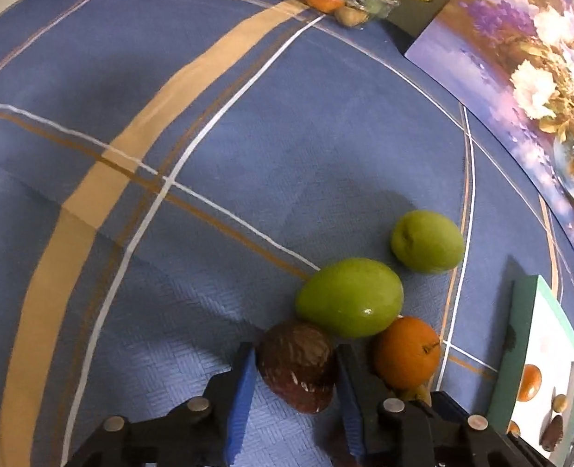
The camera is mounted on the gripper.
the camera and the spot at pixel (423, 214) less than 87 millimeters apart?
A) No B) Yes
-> A)
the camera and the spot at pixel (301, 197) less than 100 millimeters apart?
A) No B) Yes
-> A)
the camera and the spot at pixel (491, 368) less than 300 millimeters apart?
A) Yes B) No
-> A)
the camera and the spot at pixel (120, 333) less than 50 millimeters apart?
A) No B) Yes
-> A)
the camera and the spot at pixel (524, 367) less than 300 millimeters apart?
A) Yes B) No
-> A)
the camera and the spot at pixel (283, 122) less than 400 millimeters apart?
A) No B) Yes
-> B)
